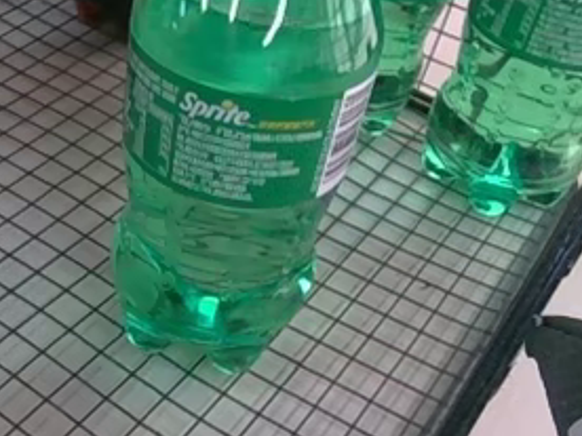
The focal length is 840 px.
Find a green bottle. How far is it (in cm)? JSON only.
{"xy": [245, 89], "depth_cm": 19.2}
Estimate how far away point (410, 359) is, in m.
0.291
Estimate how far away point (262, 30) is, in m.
0.189
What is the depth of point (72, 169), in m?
0.339
